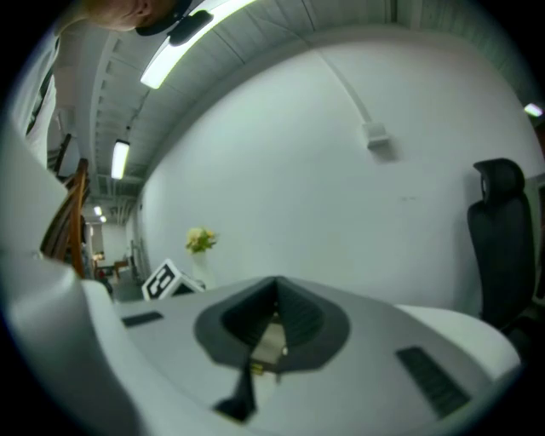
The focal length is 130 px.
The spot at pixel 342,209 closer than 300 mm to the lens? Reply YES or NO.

NO.

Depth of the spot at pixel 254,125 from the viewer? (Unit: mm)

From the viewpoint of this photo, the spot at pixel 254,125 is 657 mm away.

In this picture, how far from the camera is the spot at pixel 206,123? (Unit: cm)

From the viewpoint of this photo, the spot at pixel 206,123 is 91.4 cm away.

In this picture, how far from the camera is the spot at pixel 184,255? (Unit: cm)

The spot at pixel 184,255 lies at roughly 97.9 cm from the camera.

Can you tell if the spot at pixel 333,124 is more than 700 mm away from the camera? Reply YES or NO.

NO.

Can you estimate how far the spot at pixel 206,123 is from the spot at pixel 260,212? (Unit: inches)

From the spot at pixel 260,212 to the spot at pixel 206,123 it is 39.8 in.

